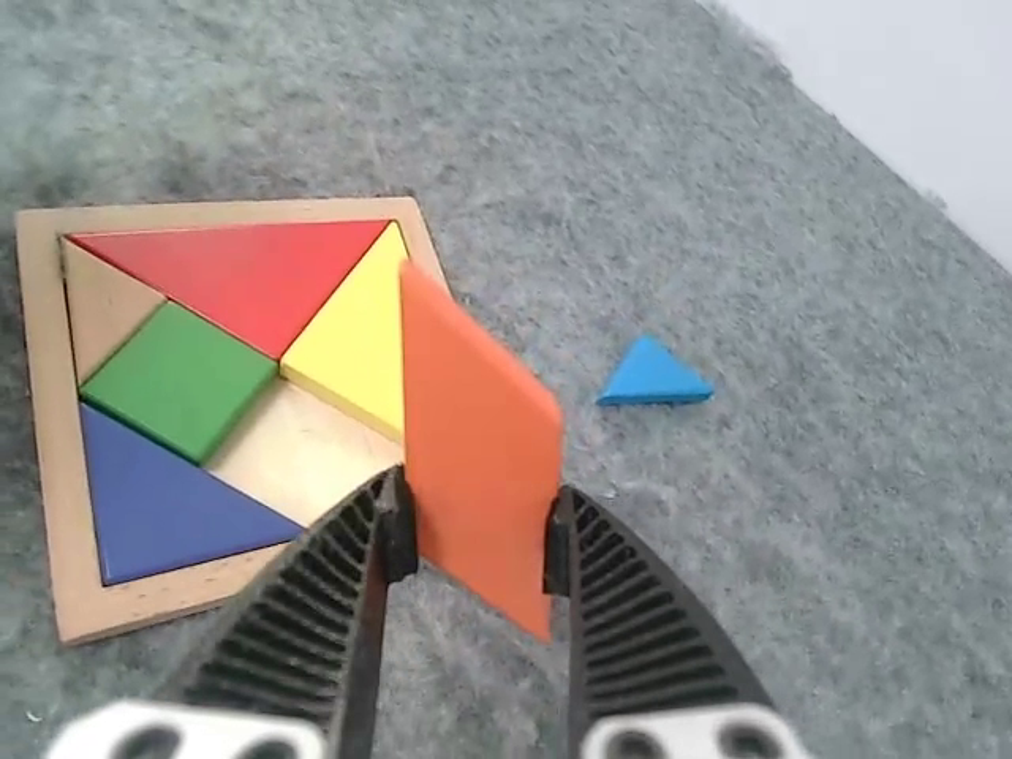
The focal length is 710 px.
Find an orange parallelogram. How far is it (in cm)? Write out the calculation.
Location: (476, 464)
Endpoints: (405, 452), (562, 448)
Span in the image = sqrt((562 - 405)**2 + (452 - 448)**2) = 157 px
Real span ~ 3.0 cm
Depth = focal length * real span / span in the image = 710 * 3.0 / 157 = 13.6 cm
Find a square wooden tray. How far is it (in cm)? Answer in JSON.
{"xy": [41, 426], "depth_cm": 18.9}
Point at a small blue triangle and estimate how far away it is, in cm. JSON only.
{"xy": [652, 375], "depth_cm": 25.5}
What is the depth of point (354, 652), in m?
0.09
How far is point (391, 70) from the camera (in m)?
0.31
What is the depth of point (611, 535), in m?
0.11
